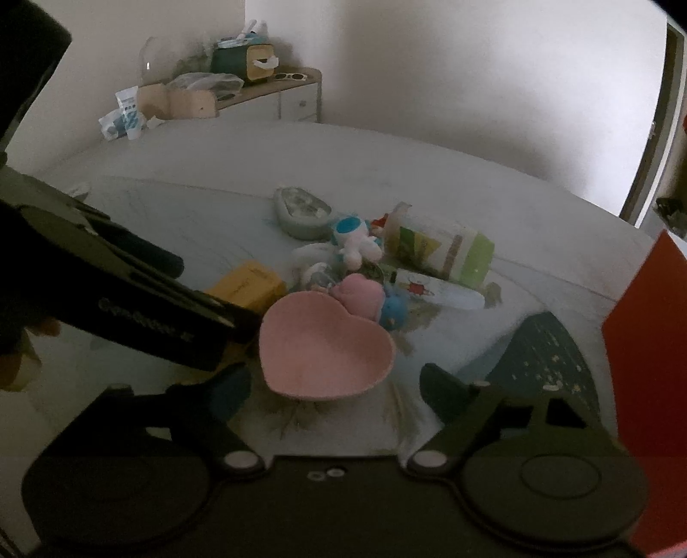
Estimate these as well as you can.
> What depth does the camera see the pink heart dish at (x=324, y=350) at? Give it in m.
Roughly 0.155 m.
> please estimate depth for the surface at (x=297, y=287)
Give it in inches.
Roughly 8.3 in.
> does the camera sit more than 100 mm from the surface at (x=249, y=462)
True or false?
False.
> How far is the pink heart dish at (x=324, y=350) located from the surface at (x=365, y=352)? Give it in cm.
Roughly 2.0 cm.
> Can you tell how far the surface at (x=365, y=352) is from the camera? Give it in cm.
Roughly 15.4 cm.
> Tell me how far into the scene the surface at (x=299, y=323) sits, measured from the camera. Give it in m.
Roughly 0.161 m.
